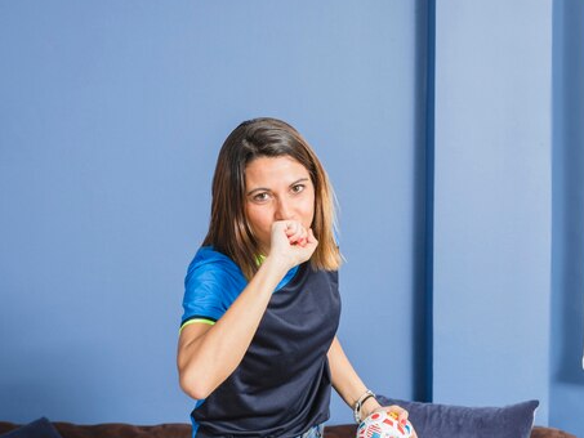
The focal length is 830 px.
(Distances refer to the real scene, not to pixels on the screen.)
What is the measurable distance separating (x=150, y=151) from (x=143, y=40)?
0.43 m

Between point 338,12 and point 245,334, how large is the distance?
2105mm

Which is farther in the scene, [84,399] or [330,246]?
[84,399]

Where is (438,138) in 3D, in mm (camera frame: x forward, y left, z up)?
(3162, -560, 307)

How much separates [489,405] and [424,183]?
89cm

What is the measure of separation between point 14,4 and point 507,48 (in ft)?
6.16

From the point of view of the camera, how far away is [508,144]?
10.4 ft

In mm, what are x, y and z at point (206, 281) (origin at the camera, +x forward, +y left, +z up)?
(1552, 160, -118)

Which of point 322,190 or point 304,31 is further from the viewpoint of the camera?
point 304,31

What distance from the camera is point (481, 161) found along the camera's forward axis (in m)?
3.17

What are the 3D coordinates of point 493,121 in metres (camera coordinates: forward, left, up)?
(3.17, -0.77, 0.37)

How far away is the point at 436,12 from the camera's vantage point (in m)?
3.18

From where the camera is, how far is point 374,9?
10.8 feet

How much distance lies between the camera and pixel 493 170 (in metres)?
3.17

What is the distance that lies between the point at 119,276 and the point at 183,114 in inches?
26.5

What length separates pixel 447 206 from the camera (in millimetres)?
3164

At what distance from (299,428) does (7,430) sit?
5.15 ft

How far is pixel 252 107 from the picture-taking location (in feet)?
10.5

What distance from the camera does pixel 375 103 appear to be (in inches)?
130

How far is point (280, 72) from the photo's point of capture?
3.23 metres
